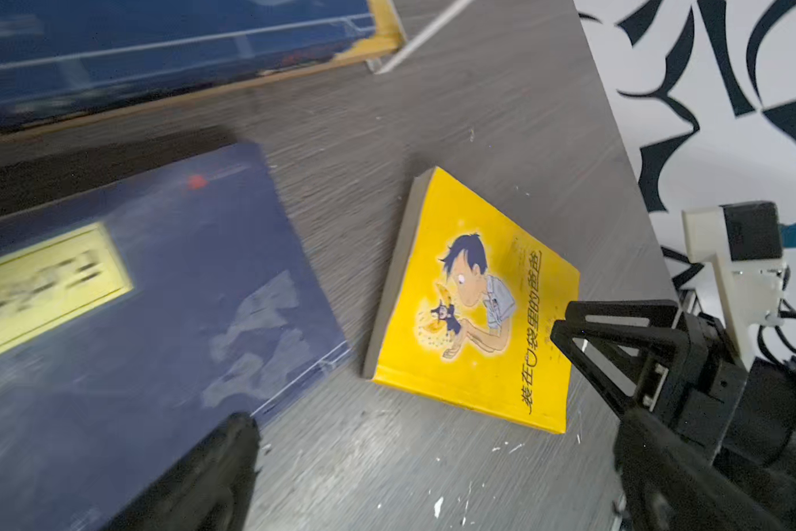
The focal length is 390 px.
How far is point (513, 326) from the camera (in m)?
0.325
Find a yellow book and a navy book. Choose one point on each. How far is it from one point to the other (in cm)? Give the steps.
Yellow book: pixel (480, 289), depth: about 30.6 cm
Navy book: pixel (77, 329), depth: about 15.1 cm
Offset in the image plane: about 17.7 cm
Depth offset = 30.6 - 15.1 = 15.5 cm
Straight-line distance = sqrt(offset in the image plane^2 + depth offset^2) = sqrt(17.7^2 + 15.5^2) = 23.5 cm
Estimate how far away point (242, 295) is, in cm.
19.7
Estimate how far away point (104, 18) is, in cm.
11.0
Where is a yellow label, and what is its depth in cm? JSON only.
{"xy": [50, 272], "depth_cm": 14.5}
